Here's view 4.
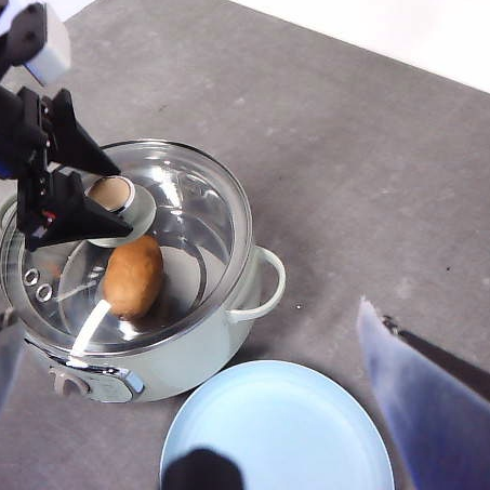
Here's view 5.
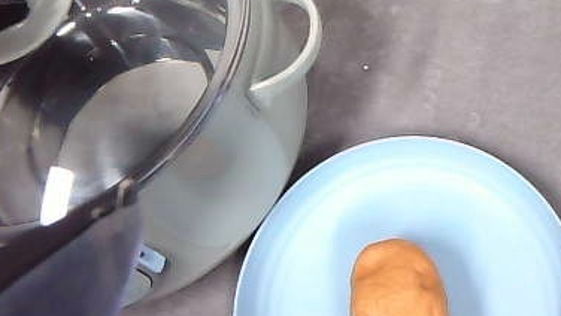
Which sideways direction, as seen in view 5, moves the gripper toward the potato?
right

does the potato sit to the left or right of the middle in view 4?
left

